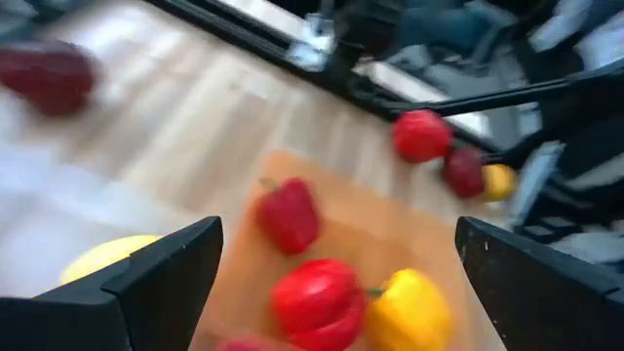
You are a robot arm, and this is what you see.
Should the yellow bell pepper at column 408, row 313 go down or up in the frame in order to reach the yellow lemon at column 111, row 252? up
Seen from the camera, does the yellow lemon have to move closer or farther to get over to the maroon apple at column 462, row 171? farther
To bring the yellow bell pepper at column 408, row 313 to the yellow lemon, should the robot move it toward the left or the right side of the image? left
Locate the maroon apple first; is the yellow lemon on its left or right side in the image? left
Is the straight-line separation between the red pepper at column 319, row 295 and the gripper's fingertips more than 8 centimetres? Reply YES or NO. YES.
